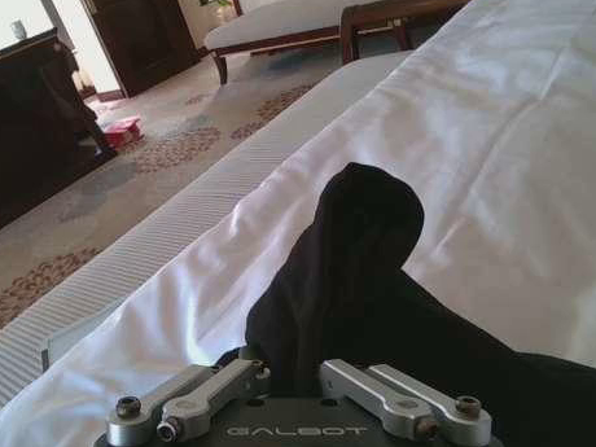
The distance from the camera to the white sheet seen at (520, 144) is 494 millimeters.
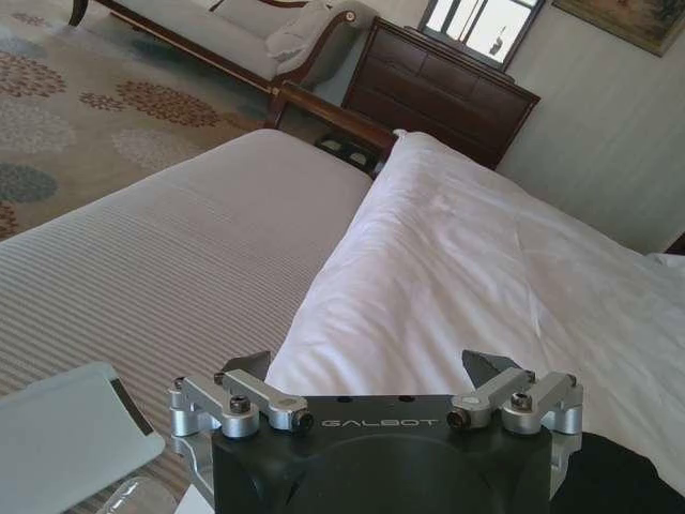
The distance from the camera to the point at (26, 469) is 395 millimeters.
